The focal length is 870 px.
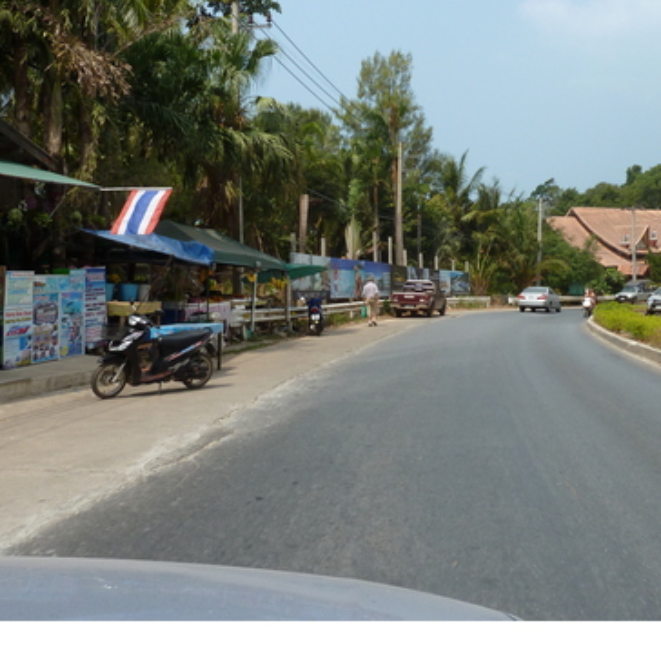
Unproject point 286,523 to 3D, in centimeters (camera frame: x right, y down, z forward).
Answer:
(-27, 116, 538)

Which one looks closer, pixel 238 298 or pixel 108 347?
pixel 108 347

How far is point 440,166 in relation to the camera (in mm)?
55697

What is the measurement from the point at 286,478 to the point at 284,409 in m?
3.82

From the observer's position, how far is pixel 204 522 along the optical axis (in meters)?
5.50

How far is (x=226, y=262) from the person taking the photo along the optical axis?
1904 cm

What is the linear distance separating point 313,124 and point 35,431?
20.5m

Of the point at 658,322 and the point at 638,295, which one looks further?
the point at 638,295

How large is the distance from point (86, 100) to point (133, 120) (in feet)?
8.31

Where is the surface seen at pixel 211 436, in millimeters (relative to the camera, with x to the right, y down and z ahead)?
(-1163, 1034, 8698)

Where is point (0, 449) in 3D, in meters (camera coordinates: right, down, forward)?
(-3.05, 1.09, 8.28)

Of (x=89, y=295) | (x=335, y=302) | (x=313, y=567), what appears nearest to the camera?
(x=313, y=567)

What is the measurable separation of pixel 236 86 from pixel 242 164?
6.85 feet

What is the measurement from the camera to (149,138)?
20.1 metres

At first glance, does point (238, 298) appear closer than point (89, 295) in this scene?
No

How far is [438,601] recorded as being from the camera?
283 cm

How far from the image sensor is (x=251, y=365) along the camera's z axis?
16123 mm

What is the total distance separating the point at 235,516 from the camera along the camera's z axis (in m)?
5.60

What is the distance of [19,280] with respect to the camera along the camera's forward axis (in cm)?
1297

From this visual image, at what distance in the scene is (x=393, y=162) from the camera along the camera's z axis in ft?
143

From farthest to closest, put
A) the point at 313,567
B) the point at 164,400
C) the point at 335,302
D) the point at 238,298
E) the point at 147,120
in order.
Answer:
1. the point at 335,302
2. the point at 238,298
3. the point at 147,120
4. the point at 164,400
5. the point at 313,567

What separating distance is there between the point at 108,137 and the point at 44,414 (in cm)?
1192

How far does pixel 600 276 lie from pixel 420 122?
1698cm
